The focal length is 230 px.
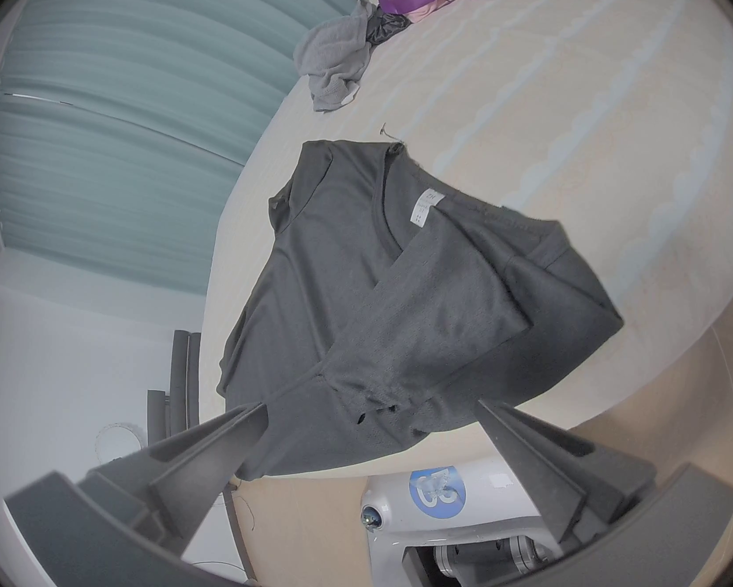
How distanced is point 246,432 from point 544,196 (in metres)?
0.20

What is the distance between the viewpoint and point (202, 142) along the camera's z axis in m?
1.15

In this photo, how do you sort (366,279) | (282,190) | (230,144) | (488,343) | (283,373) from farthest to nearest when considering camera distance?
(230,144), (282,190), (283,373), (366,279), (488,343)

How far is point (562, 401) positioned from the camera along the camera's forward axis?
0.09m

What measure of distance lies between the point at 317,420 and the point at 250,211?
2.104 feet

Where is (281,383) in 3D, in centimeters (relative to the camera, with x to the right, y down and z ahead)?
(-11.2, 11.9, 27.8)

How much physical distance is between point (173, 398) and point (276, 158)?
7.178ft

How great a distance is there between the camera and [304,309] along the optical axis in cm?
27.1

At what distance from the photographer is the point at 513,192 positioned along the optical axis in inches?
5.00

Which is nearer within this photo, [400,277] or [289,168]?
[400,277]

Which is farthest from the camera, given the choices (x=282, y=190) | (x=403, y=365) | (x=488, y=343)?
(x=282, y=190)

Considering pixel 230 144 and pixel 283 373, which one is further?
pixel 230 144

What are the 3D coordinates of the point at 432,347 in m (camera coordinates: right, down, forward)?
(0.040, 0.033, 0.135)

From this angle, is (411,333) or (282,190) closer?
(411,333)

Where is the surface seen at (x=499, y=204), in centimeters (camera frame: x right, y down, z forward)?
(8.9, -5.9, 13.3)

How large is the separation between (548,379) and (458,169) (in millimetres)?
159

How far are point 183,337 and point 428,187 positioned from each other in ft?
8.54

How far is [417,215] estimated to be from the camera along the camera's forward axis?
0.18m

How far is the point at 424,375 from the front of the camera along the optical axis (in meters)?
0.14

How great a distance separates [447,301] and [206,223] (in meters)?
2.17

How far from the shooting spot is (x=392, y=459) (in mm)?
161

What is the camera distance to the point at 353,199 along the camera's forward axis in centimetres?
24.3

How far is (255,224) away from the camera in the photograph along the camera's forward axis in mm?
537
